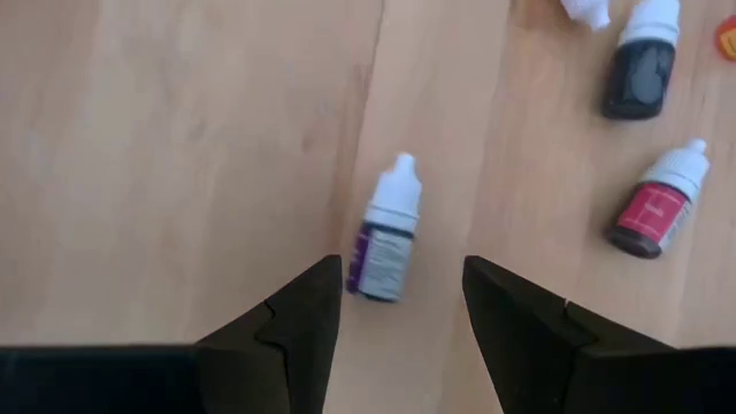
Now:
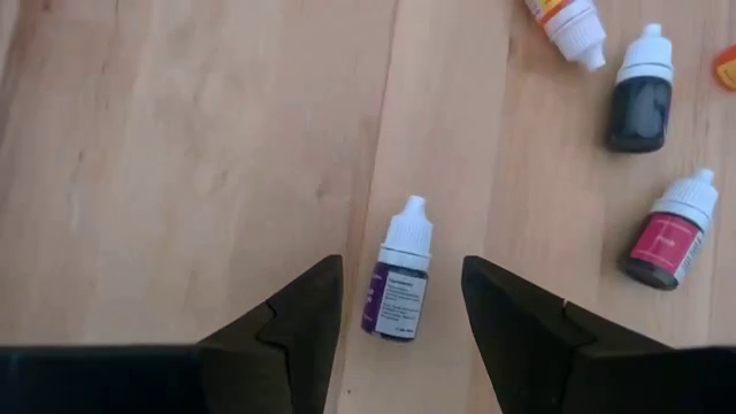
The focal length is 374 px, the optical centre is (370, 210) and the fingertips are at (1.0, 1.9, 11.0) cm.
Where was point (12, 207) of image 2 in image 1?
out of view
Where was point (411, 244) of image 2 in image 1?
[399, 204]
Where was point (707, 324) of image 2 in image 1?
[683, 291]
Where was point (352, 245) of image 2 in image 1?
[338, 201]
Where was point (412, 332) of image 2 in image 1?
[396, 295]
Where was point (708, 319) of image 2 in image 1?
[684, 285]
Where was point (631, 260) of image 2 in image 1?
[617, 228]
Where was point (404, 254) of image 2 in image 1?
[391, 214]
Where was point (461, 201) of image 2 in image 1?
[452, 162]
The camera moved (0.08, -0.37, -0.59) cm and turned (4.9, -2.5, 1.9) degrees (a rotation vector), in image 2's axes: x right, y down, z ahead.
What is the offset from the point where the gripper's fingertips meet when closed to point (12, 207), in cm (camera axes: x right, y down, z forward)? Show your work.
Match in image 1: out of view, so can't triangulate
Depth by eye ≈ 13.1 cm
Right of the camera ≈ -12.7 cm
Down from the camera ≈ -0.1 cm
Offset = (right, down, depth) − fingertips = (-12.7, -0.1, 13.1) − (1.0, 1.9, 11.0) = (-13.7, -2.0, 2.1) cm
Between the fingers? no
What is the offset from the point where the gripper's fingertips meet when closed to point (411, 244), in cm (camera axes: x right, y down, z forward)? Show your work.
Match in image 1: (399, 204)
Lens distortion: small
Corrected for the turn = (399, 204) rotated by (-4.9, 2.5, -1.9) degrees = (416, 235)
Parallax in y = 235 − 244 = -9 px, too small to triangulate
Depth by eye ≈ 13.3 cm
Right of the camera = (x − centre x) × depth ÷ focal length = (411 − 370) × 13.3 ÷ 374 = 1.5 cm
Down from the camera = (y − centre y) × depth ÷ focal length = (244 − 210) × 13.3 ÷ 374 = 1.2 cm
Offset = (right, down, depth) − fingertips = (1.5, 1.2, 13.3) − (1.0, 1.9, 11.0) = (0.5, -0.7, 2.3) cm
Between the fingers? no
